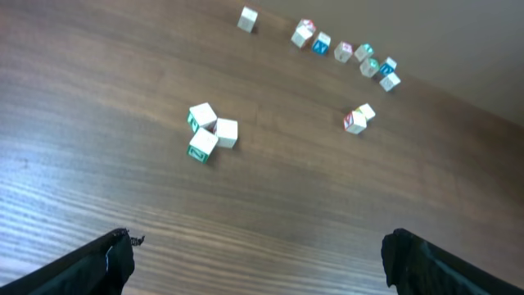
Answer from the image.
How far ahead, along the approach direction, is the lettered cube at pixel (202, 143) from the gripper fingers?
24.8 cm

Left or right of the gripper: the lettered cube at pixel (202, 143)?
left

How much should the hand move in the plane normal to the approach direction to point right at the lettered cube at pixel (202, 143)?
left by 7.9 cm / down by 7.8 cm

